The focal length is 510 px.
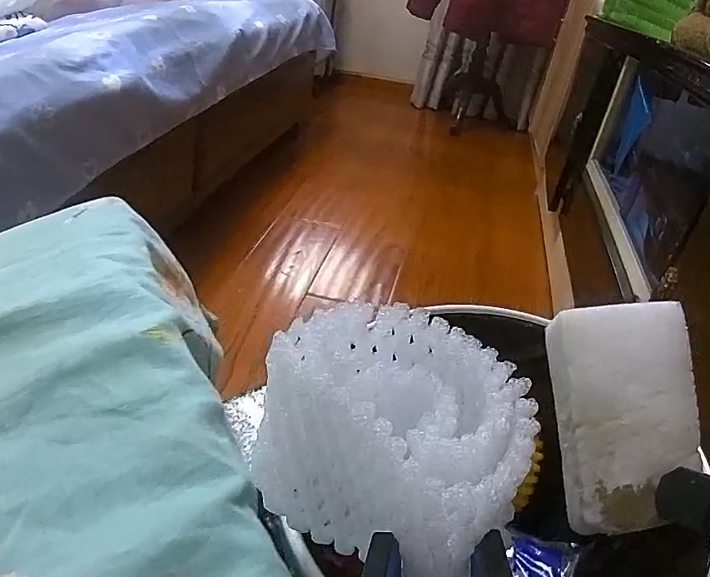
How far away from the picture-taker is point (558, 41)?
5.381ft

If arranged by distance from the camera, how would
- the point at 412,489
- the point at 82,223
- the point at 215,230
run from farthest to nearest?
the point at 215,230, the point at 82,223, the point at 412,489

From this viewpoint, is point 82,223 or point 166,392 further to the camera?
point 82,223

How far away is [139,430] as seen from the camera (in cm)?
16.8

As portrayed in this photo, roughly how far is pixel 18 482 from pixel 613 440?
199mm

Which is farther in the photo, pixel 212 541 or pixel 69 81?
pixel 69 81

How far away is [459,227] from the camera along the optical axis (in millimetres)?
1294

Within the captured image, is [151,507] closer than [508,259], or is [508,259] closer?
[151,507]

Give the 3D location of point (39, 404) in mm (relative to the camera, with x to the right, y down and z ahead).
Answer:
(-126, 36, 172)

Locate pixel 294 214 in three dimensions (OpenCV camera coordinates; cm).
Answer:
(-15.0, -18.5, 125.5)

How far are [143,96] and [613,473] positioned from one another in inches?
33.50

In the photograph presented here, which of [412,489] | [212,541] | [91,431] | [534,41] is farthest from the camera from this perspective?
[534,41]

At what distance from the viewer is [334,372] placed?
0.353 feet

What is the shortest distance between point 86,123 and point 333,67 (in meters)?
1.896

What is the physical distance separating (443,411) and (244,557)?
7.8 cm

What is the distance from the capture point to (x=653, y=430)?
0.131 metres

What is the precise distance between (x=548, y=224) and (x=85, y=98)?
106.8 cm

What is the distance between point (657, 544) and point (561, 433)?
0.306ft

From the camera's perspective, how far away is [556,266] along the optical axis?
42.57 inches

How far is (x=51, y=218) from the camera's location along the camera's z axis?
28.4cm

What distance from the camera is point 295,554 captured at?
0.443ft

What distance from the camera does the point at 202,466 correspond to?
0.516 feet

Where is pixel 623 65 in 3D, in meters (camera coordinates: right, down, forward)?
(0.502, -0.485, 0.871)
